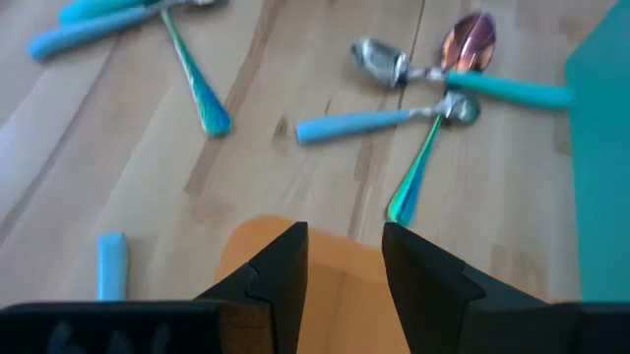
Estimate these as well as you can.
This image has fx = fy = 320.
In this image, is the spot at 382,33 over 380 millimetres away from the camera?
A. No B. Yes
A
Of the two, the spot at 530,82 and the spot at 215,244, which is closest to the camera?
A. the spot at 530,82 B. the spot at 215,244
B
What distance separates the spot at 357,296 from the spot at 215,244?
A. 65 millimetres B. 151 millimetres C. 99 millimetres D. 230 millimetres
C
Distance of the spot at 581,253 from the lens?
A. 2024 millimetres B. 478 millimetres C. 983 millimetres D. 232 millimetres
D
